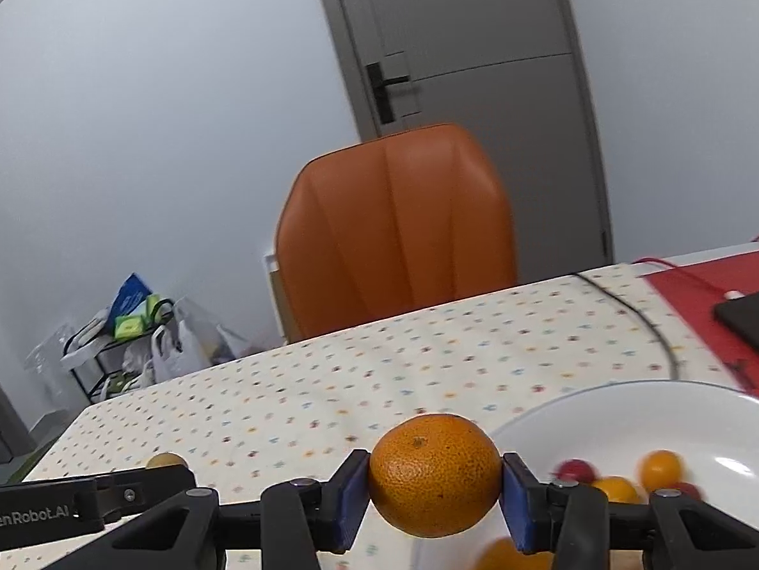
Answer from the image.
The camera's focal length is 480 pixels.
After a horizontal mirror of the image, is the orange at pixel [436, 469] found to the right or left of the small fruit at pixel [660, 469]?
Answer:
Right
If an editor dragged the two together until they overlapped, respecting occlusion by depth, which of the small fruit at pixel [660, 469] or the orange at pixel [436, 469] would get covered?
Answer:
The small fruit
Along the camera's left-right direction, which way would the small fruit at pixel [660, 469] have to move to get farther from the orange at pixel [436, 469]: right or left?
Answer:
Right
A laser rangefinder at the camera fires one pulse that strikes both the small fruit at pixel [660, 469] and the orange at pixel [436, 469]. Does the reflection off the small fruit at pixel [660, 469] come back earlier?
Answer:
No
